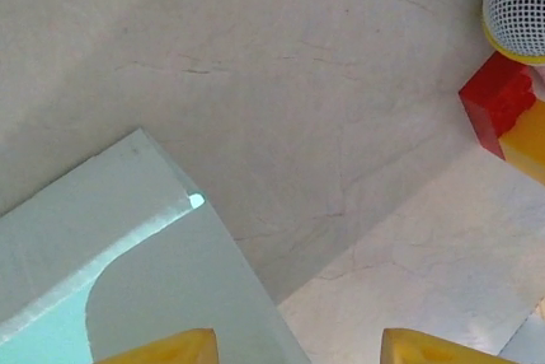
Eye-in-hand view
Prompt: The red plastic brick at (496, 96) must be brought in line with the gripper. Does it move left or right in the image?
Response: left

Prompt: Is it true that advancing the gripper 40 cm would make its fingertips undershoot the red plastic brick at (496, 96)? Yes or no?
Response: no

